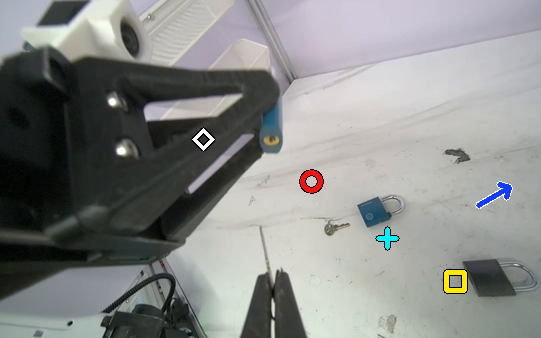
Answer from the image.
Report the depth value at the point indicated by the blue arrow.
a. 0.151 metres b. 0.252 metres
b. 0.252 metres

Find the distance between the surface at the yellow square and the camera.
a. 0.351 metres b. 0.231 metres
b. 0.231 metres

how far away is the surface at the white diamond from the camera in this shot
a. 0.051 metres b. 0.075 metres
b. 0.075 metres

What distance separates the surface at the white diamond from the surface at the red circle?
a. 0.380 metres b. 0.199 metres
a. 0.380 metres

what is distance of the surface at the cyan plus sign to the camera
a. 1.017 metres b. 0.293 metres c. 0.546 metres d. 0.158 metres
b. 0.293 metres

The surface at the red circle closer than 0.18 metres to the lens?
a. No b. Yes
a. No

